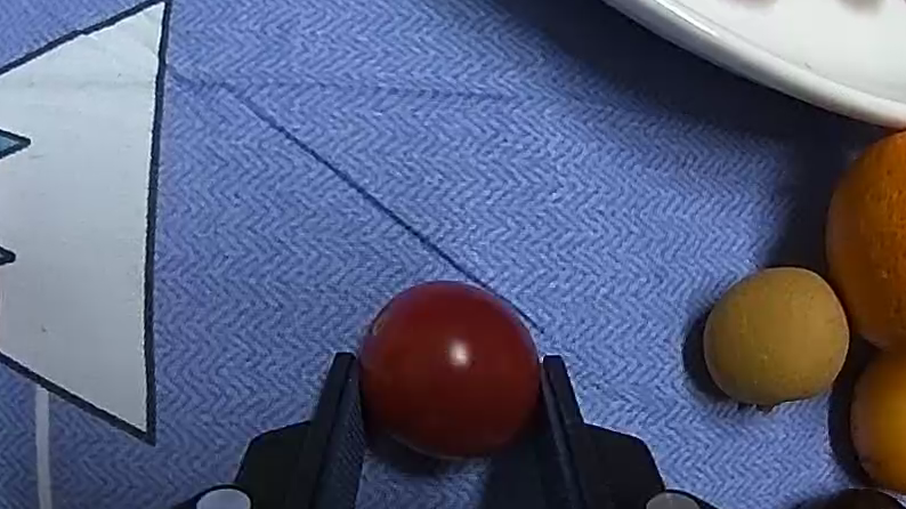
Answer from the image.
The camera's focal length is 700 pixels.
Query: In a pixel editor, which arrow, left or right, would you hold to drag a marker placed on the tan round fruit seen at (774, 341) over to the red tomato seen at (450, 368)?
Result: left
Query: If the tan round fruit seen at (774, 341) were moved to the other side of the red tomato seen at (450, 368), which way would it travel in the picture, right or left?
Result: left
